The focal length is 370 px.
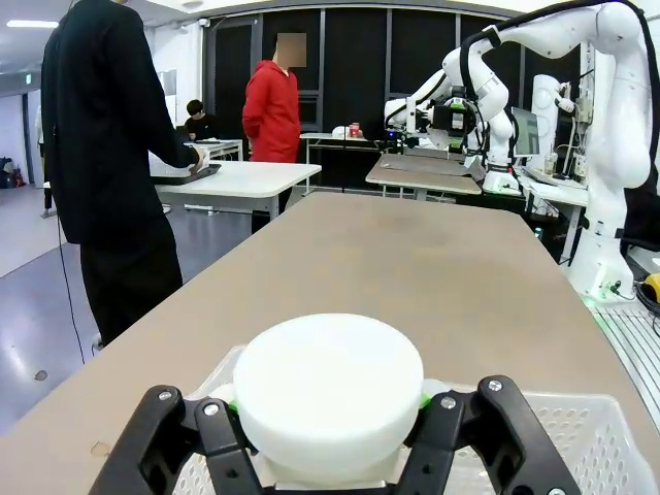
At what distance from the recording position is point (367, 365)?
0.327 ft

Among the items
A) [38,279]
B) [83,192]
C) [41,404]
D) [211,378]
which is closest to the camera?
[211,378]

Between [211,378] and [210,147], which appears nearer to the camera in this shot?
[211,378]

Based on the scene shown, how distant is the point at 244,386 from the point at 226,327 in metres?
0.330

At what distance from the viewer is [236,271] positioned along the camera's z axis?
0.552 metres

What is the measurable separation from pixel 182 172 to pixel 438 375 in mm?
1153

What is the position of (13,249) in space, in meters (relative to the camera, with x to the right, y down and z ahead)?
(-3.287, -0.049, 2.910)

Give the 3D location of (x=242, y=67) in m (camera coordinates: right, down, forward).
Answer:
(-1.200, -2.614, 4.708)

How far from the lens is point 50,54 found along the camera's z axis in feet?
2.416

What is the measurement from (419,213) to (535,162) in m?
2.307

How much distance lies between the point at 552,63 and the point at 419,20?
6.053 feet

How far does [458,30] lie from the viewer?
13.108 feet

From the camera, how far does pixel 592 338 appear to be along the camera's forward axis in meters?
0.391

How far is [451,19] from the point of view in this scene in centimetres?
396.6

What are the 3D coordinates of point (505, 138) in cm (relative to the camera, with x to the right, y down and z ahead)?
(94.2, -61.1, 176.6)

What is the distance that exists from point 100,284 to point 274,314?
90.3 cm

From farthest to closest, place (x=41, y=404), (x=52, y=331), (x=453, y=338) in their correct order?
(x=52, y=331) → (x=453, y=338) → (x=41, y=404)

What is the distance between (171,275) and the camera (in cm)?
114.2

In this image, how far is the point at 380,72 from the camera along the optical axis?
14.548 feet

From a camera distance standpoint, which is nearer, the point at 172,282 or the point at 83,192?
the point at 83,192

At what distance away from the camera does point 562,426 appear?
0.210 metres

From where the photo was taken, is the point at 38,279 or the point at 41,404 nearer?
the point at 41,404

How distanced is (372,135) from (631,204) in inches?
117.70
